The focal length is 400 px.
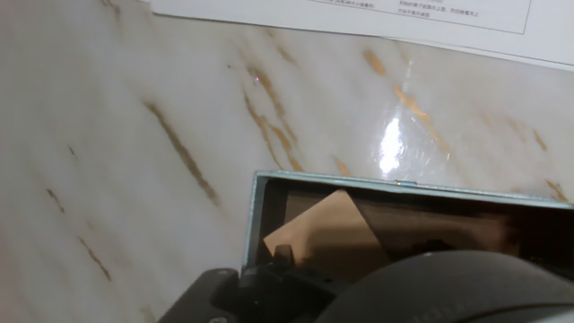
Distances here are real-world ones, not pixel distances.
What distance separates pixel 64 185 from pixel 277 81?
0.170 m

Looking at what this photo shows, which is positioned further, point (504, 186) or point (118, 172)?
point (118, 172)

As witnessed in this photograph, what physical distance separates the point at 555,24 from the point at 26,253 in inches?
15.00

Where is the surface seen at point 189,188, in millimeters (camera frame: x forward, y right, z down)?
(275, -70, 17)

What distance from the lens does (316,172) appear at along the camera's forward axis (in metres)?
0.261

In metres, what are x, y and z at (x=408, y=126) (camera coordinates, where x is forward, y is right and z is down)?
(0.253, 0.072, -0.023)

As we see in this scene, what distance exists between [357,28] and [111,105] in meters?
0.179

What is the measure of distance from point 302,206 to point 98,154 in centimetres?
15.1

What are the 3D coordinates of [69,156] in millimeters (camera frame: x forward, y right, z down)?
(292, -160, -5)

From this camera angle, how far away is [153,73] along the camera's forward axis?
286 mm

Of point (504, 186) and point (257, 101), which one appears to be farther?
point (257, 101)

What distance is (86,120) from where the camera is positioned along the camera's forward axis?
0.958 feet

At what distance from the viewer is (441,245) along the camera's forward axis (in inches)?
9.46

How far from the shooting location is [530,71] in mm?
242

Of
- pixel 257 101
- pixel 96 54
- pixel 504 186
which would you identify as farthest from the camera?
pixel 96 54

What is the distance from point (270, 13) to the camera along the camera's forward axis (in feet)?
0.897

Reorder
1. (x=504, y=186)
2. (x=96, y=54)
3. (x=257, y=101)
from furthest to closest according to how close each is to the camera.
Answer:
(x=96, y=54) > (x=257, y=101) > (x=504, y=186)

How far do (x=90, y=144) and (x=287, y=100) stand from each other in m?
0.145

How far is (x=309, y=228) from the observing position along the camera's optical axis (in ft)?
0.680

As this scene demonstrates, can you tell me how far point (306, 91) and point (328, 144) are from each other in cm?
3.8

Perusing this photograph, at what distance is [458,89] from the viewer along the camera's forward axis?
0.815ft

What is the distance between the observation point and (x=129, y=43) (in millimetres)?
291
